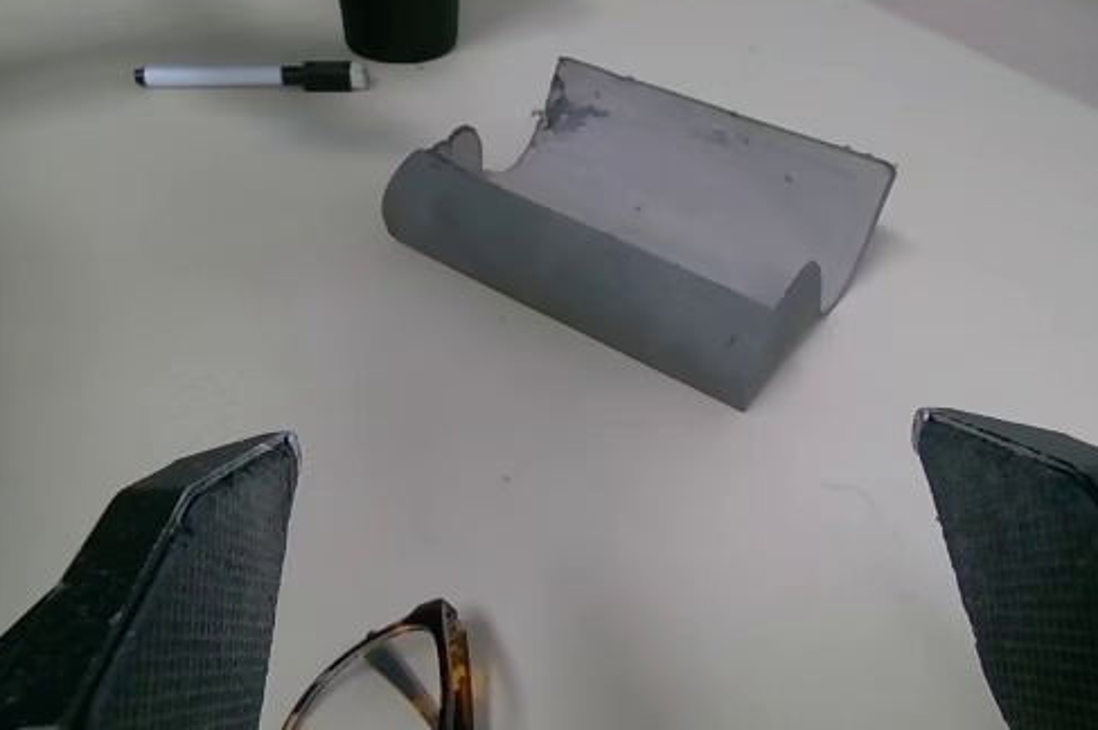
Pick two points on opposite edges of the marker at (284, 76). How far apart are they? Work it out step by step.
Actual size ≈ 11.0 cm
Edge pixels: (136, 76), (366, 76)
Size in the image = 366 - 136 = 230 px
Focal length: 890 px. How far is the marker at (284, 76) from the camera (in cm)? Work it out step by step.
Distance = focal length × actual size / size in the image = 890 × 11.0 / 230 = 42.6 cm
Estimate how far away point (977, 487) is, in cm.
8.9
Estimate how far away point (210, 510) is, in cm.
7.7
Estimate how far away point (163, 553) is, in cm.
6.9
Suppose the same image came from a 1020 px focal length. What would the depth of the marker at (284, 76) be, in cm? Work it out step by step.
Distance = focal length × actual size / size in the image = 1020 × 11.0 / 230 = 48.8 cm
